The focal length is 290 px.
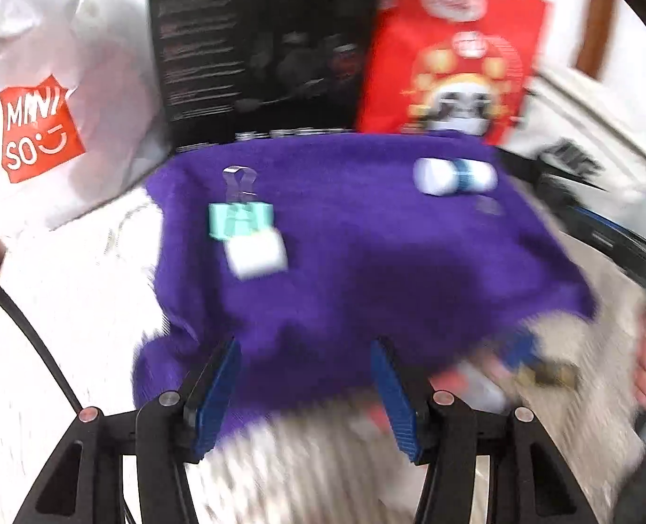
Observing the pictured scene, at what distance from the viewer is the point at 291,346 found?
169 mm

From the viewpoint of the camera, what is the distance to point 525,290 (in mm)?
215

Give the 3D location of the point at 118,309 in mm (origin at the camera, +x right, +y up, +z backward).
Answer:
(-149, -34, -171)

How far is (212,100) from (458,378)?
305 millimetres

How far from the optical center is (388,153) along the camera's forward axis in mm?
276

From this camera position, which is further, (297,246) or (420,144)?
(420,144)

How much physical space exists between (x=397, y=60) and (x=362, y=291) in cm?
22.7

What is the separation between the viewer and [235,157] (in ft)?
0.77

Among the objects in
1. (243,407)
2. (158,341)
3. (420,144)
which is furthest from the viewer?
(420,144)

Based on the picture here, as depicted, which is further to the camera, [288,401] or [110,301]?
[110,301]

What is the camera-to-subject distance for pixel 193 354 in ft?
0.42

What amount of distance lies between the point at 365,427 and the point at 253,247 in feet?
0.43

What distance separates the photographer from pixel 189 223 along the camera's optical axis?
191 millimetres

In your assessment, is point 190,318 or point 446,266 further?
point 446,266

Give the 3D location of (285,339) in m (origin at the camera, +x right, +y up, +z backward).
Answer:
(-0.023, -0.048, -0.171)

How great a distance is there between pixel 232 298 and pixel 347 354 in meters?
0.08

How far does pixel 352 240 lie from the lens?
0.734ft

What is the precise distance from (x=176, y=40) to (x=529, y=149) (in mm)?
456

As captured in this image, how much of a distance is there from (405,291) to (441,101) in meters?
0.22

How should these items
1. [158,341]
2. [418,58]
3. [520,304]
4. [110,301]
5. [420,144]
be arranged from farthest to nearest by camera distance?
[420,144] > [418,58] > [520,304] > [110,301] > [158,341]

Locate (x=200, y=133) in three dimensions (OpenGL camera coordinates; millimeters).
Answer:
(-123, 133, -255)

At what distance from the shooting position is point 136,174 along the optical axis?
0.806 feet

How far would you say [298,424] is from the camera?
14.6 centimetres
